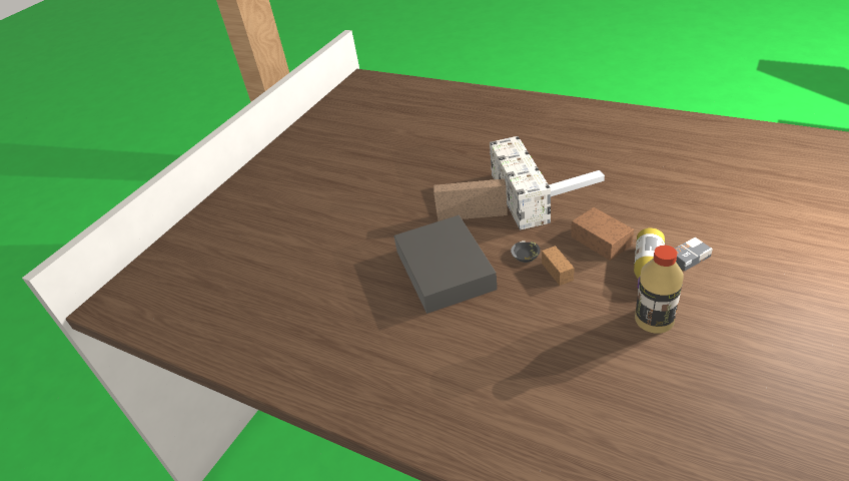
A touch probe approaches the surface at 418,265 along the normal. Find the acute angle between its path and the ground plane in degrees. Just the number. 90
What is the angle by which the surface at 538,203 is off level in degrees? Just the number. 90
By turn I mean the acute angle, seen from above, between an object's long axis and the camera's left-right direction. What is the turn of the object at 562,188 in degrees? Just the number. 17
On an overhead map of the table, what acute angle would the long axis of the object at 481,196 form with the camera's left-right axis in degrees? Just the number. 1
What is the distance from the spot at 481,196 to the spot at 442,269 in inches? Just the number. 7.5
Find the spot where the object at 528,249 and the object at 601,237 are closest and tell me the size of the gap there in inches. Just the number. 2.6
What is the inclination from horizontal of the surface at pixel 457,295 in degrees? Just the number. 90
